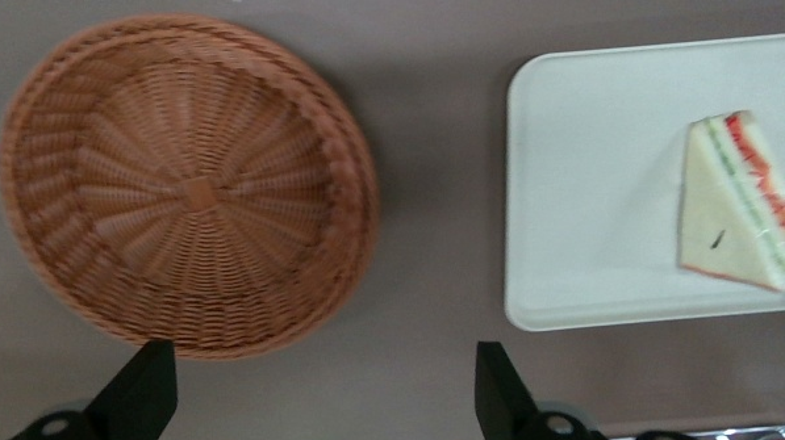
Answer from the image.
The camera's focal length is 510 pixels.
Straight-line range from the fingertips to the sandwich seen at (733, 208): thirty-eight centimetres.
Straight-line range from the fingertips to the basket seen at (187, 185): thirty-one centimetres.
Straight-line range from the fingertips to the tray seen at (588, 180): thirty-six centimetres.
